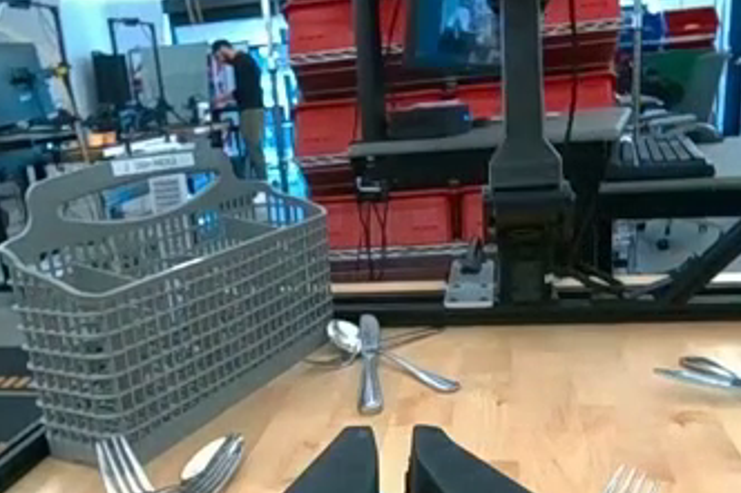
### Splitting the image down the middle and listing items per half, on which half's list, left or right, does the basket at x=168, y=300 not appear?
Right.

### To retreat from the basket at x=168, y=300, should a gripper at the image's centre head left or right in the picture?
Right.

